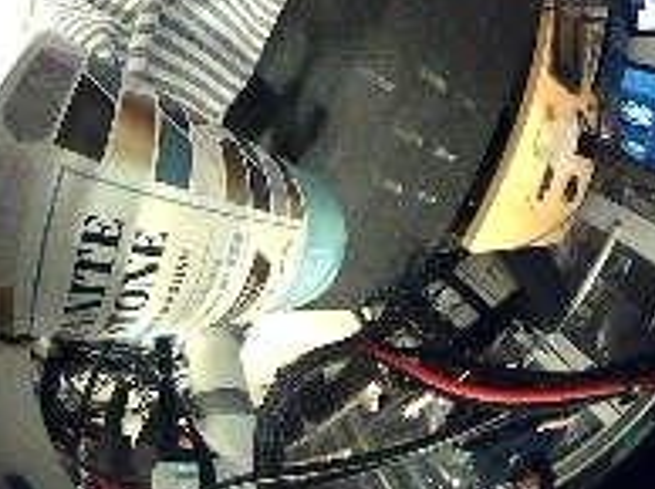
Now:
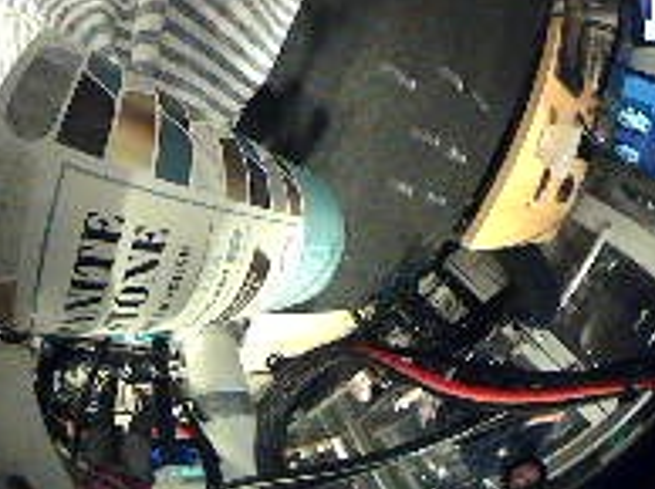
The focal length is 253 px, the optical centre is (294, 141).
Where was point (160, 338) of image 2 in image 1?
[162, 341]
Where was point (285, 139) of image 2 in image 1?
[279, 141]
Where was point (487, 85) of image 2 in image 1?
[472, 85]
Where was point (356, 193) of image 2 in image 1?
[352, 195]
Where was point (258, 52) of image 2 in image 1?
[239, 61]
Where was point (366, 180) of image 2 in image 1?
[357, 180]
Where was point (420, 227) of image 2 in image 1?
[416, 228]
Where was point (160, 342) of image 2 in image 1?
[162, 345]
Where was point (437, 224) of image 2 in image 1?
[432, 224]
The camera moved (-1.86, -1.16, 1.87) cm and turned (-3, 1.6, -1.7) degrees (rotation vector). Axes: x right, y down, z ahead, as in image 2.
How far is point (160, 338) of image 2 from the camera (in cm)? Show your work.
Same point in image 1: (162, 341)
Lens distortion: too large to triangulate
Depth by eye: about 35.3 cm
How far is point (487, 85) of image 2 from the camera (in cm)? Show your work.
Same point in image 1: (472, 85)
Lens distortion: too large to triangulate
Depth by eye: about 27.7 cm
